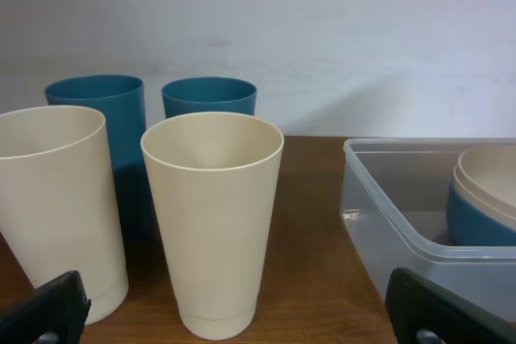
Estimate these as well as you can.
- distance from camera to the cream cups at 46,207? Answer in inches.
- 8 in
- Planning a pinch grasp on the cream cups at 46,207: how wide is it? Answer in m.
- 0.08 m
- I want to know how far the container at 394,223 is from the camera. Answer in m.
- 0.25 m
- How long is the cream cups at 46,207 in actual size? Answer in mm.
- 179 mm
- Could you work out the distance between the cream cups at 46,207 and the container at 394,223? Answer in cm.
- 25 cm
